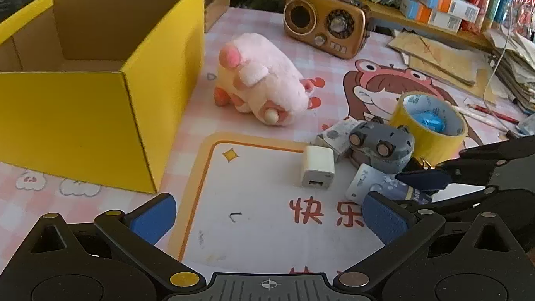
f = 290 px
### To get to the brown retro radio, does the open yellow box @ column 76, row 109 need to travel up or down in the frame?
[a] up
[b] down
[a] up

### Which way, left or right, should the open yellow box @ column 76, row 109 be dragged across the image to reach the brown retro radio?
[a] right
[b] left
[a] right

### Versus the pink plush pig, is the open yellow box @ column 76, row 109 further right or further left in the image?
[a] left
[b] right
[a] left

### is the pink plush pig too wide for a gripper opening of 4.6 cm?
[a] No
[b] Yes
[b] Yes

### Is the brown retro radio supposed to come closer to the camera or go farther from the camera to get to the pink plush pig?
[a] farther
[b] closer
[b] closer

